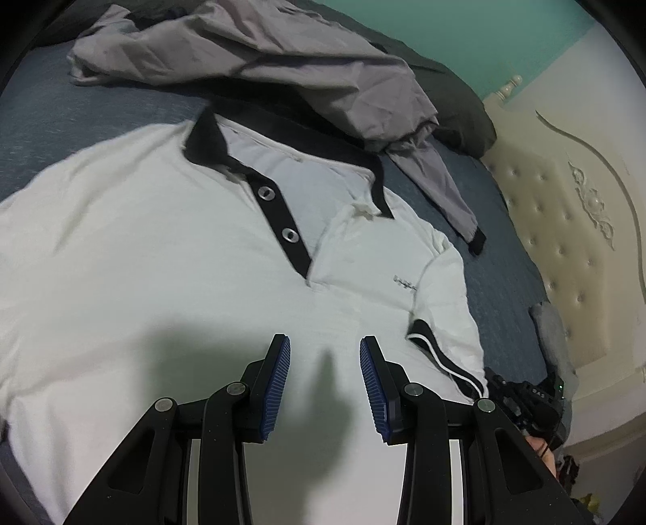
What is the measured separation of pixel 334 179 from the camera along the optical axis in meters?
0.289

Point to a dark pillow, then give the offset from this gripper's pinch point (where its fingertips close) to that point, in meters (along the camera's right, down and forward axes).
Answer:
(460, 108), offset (0.494, -0.628, 0.514)

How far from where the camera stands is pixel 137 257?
0.126 m

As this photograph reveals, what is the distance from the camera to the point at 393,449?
0.532 feet

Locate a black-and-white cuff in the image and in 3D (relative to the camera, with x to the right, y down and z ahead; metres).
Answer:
[444,359], at (0.131, 0.090, 0.236)

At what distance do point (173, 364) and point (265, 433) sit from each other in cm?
8.1

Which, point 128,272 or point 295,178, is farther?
point 295,178

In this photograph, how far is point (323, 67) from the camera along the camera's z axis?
0.251m

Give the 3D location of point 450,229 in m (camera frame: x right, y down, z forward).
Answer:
(0.243, -0.086, 0.426)

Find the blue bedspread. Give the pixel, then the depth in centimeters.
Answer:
[496,258], 50.5 centimeters

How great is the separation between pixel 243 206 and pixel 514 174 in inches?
44.55

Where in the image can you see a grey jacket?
[263, 53]

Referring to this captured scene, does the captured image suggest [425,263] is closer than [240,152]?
No

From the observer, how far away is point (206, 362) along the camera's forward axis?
12.6 centimetres

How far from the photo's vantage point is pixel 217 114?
8.37 inches

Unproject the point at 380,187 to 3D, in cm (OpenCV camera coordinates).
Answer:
(7.6, -11.3, 30.6)

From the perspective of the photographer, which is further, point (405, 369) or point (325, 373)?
point (405, 369)

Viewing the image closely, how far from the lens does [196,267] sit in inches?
5.80

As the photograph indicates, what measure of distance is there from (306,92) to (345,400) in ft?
1.148

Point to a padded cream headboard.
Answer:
[585, 225]

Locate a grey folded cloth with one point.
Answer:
[553, 339]

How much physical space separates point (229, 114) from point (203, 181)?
0.317 feet

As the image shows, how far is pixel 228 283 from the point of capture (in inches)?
6.10
